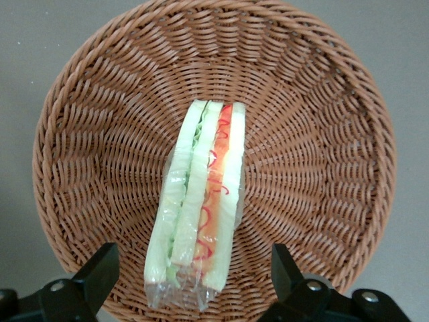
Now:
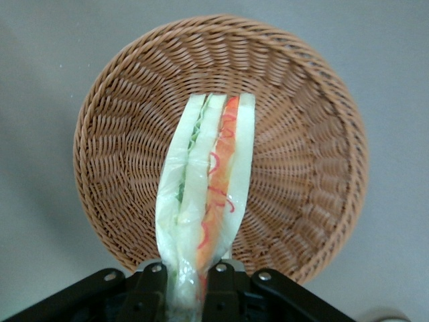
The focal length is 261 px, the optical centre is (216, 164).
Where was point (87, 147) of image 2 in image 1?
[54, 145]
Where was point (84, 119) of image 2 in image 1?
[53, 107]
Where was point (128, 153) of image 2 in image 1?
[106, 155]
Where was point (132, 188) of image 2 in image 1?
[109, 200]
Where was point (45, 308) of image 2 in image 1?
on the gripper
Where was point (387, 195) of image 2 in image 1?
[398, 205]
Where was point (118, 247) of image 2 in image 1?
hidden
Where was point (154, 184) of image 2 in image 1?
[139, 195]
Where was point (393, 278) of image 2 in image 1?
[404, 296]
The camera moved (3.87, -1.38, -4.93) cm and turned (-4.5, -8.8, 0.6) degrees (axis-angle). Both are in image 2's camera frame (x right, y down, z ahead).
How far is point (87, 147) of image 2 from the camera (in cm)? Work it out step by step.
In image 1: (54, 145)
Lens distortion: small
Without the rotation = (54, 145) rotated by (4.5, 8.8, -0.6) degrees = (104, 128)
Shift in y = 128 - 147 = -19 px
Pixels from centre = 128 - 164 = -36 px
Depth = (focal length · move down - pixels from centre · move ahead) / shift = (261 · (-1.38) - (-36) · (-4.93)) / (-19) = (-360.18 - 177.48) / (-19) = -537.66 / (-19) = 28.3 cm
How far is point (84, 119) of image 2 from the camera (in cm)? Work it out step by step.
In image 1: (53, 107)
Lens distortion: small
Without the rotation = (53, 107) rotated by (4.5, 8.8, -0.6) degrees = (101, 92)
Shift in y = 92 - 119 = -27 px
Pixels from centre = 92 - 164 = -72 px
Depth = (focal length · move down - pixels from centre · move ahead) / shift = (261 · (-1.38) - (-72) · (-4.93)) / (-27) = (-360.18 - 354.96) / (-27) = -715.14 / (-27) = 26.5 cm
